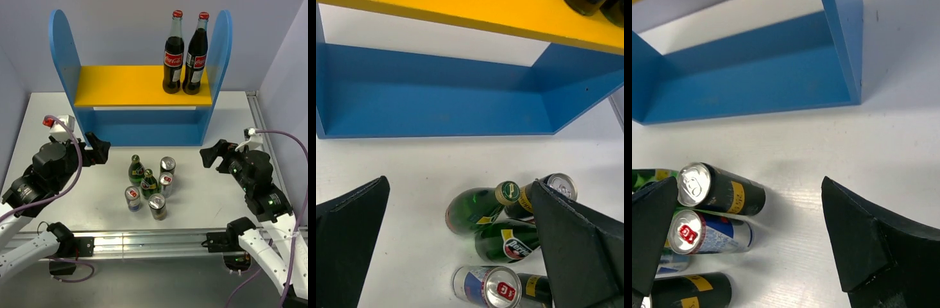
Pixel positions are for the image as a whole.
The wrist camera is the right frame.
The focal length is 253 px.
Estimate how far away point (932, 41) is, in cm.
36.5
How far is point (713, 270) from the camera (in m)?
0.412
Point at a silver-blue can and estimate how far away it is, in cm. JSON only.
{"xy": [711, 234], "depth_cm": 30.4}
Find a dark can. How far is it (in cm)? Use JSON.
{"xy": [727, 192], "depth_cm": 31.3}
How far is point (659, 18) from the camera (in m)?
0.717
